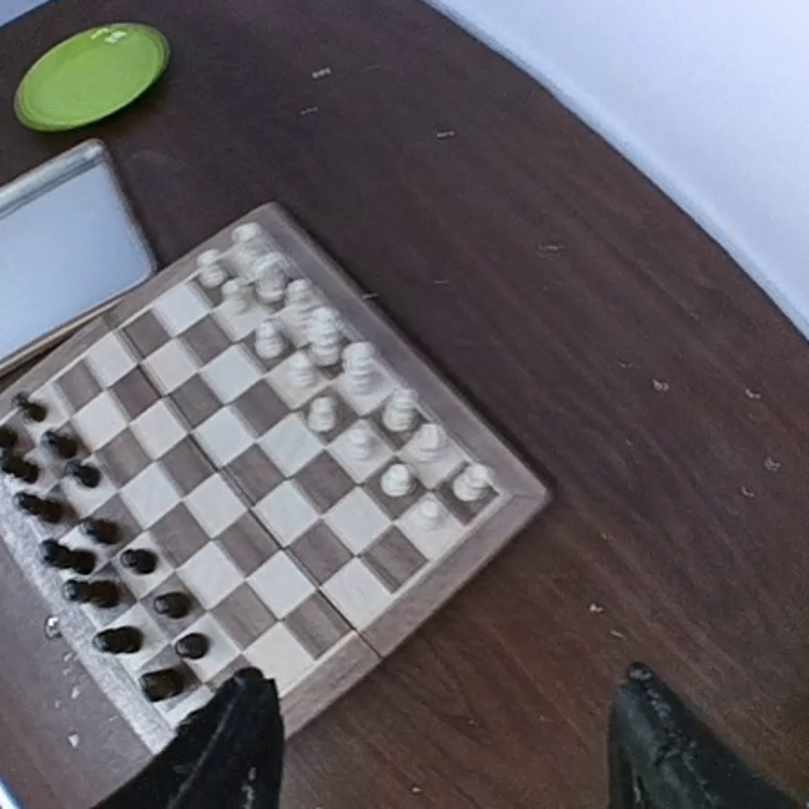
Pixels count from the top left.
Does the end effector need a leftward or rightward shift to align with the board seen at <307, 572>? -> Left
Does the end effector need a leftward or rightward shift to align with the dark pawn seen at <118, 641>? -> Left
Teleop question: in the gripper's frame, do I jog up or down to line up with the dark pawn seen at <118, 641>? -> Down
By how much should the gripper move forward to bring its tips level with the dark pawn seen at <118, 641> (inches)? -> 5.7 in
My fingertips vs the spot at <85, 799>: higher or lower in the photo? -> Higher
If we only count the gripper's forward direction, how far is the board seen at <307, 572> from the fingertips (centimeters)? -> 19.7 cm
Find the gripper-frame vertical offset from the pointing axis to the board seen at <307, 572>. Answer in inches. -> 6.0 in down
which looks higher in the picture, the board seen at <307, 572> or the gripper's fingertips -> The board seen at <307, 572>
